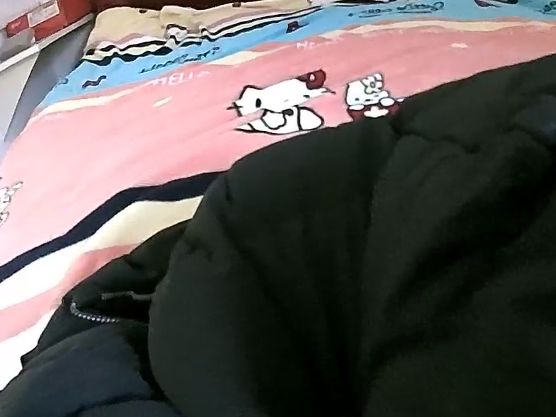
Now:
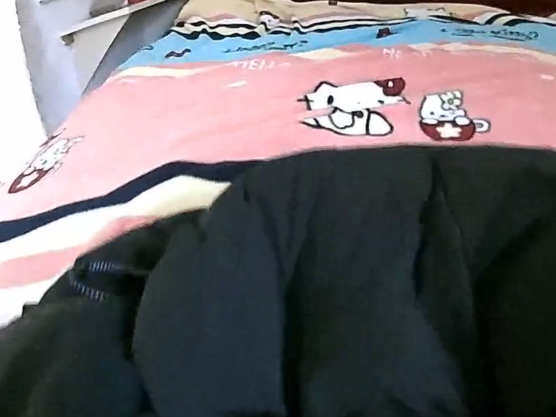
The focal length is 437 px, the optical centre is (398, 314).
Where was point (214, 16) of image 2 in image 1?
[122, 38]
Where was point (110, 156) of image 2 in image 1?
[56, 196]
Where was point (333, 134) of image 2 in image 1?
[269, 135]
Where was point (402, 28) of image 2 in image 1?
[310, 19]
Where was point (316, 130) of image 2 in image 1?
[253, 134]
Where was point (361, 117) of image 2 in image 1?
[291, 114]
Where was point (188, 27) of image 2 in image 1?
[98, 53]
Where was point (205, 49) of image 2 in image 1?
[120, 72]
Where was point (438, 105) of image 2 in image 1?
[361, 90]
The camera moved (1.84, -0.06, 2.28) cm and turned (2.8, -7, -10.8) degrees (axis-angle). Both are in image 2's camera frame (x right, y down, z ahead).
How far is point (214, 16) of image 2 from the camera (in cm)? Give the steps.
Match in image 1: (122, 38)
Lens distortion: too large to triangulate
Estimated depth ≈ 94.3 cm
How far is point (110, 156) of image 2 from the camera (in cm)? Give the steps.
Match in image 1: (56, 196)
Lens distortion: too large to triangulate
Estimated depth ≈ 38.5 cm
